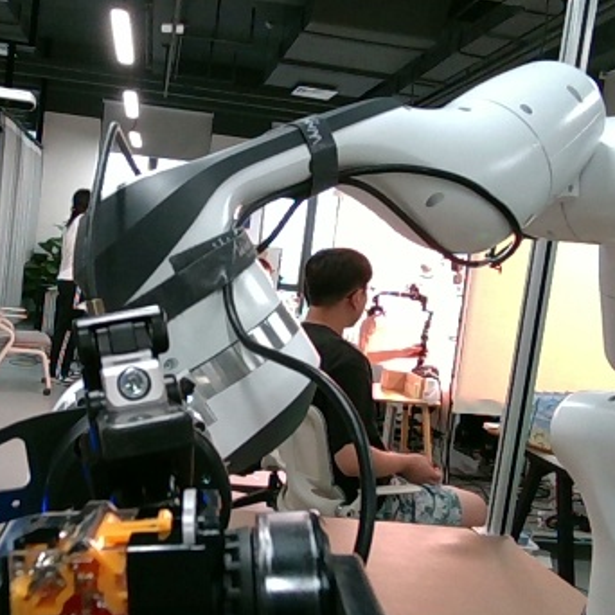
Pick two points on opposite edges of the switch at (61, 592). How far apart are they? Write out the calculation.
Actual span ≈ 2.5 cm
Edge pixels: (9, 579), (129, 611)
Apparent span = √((129 − 9)² + (611 − 579)²) = 124 px
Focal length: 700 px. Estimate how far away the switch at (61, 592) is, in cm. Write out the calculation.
Depth = focal length × actual span / apparent span = 700 × 2.5 / 124 = 14.1 cm
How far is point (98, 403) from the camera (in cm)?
23.9
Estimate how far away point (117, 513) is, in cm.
15.3
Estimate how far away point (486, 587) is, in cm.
119.2
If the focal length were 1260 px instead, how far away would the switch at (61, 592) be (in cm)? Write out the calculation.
Depth = focal length × actual span / apparent span = 1260 × 2.5 / 124 = 25.4 cm
